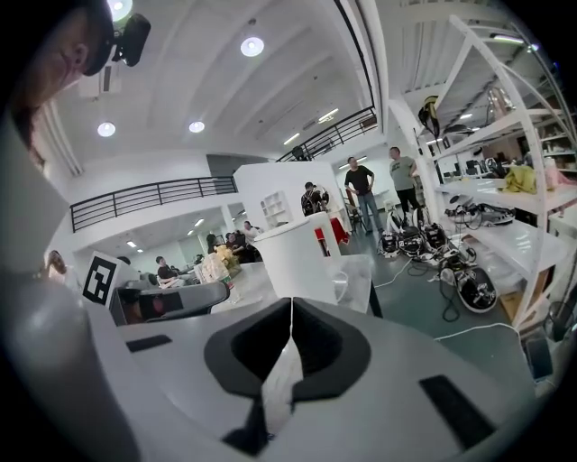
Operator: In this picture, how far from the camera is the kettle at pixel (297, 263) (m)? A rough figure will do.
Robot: Approx. 0.27 meters.
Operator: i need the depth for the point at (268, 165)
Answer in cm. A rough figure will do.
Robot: Approx. 460 centimeters.
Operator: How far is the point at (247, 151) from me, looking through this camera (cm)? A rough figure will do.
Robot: Approx. 689 centimeters.
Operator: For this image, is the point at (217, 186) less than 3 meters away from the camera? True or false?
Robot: False.
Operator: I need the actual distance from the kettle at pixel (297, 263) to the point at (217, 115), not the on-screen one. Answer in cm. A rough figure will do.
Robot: Approx. 693 centimeters.
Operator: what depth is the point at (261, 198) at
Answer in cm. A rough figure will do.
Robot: Approx. 511 centimeters.
